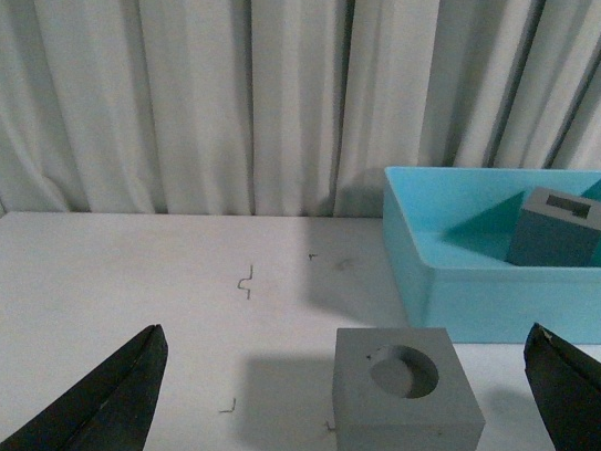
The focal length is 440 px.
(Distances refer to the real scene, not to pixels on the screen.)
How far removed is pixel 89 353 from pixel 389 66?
46.2cm

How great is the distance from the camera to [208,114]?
58.1 cm

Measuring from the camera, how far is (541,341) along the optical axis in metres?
0.09

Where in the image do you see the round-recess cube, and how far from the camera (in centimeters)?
[405, 420], 28.1 centimeters

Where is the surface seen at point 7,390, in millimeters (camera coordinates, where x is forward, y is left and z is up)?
(394, 268, -151)

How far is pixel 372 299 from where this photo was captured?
1.689 ft

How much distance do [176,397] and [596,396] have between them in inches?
14.74

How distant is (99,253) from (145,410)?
55.0 cm

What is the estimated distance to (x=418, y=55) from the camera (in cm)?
53.8

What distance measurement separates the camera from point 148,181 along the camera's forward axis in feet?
2.15

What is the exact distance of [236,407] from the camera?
1.254 feet

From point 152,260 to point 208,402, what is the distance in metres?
0.24

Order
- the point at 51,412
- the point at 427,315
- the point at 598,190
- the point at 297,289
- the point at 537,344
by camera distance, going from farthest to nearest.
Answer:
the point at 598,190
the point at 297,289
the point at 427,315
the point at 537,344
the point at 51,412

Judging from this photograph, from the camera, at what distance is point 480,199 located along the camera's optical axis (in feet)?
2.02

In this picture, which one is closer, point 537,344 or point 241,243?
point 537,344

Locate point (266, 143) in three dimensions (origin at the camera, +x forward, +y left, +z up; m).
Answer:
(0.603, 0.047, 0.112)

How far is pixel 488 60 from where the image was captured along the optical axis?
551mm

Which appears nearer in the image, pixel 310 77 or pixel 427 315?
pixel 427 315
